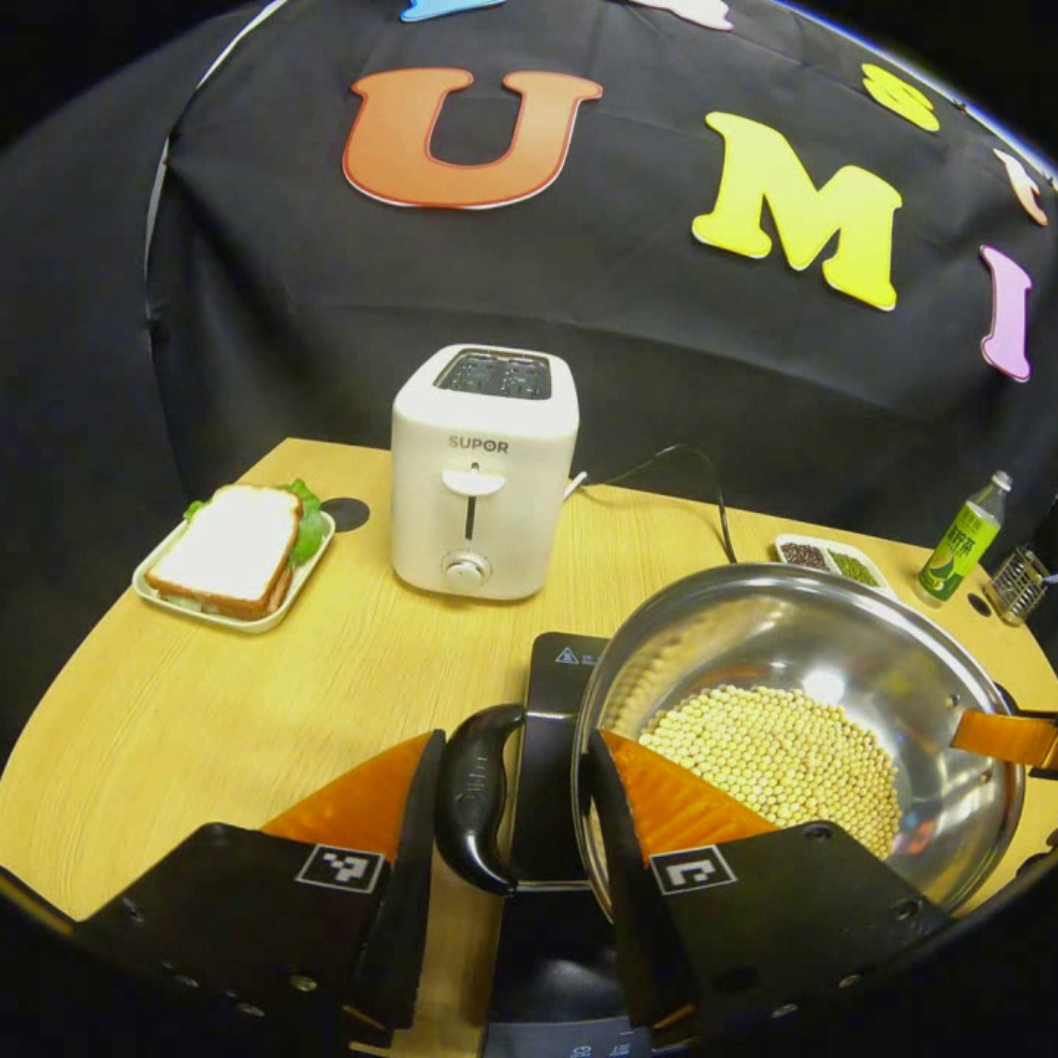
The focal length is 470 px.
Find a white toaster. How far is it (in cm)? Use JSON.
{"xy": [485, 409], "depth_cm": 26.3}
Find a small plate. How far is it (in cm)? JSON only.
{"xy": [153, 597], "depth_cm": 23.6}
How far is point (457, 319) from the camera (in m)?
0.493
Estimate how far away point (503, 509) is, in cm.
28.7
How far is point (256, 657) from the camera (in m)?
0.245
